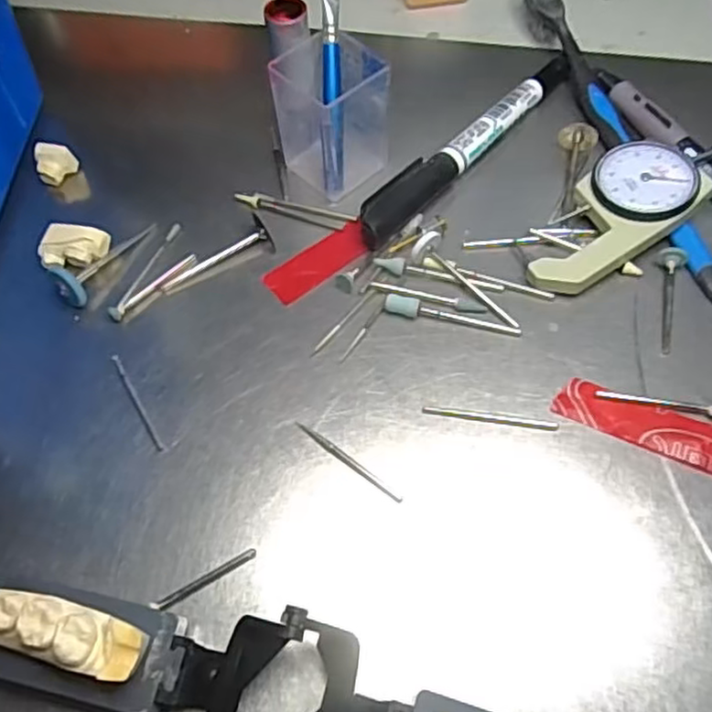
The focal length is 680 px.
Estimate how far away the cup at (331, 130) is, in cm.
26.6
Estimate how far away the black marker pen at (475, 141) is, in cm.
28.0
